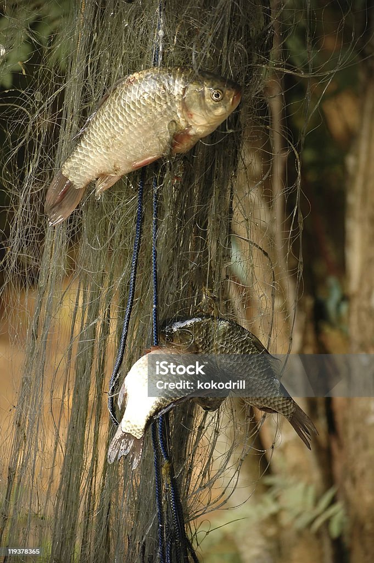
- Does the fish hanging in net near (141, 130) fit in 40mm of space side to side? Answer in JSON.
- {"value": false}
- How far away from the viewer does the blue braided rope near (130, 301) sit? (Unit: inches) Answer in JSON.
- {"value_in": 29.9}
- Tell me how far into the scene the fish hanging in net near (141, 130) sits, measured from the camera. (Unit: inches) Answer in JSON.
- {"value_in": 28.5}
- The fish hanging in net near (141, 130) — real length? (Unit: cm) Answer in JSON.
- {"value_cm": 17.6}
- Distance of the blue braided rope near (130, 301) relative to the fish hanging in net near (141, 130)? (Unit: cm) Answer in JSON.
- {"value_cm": 14.9}
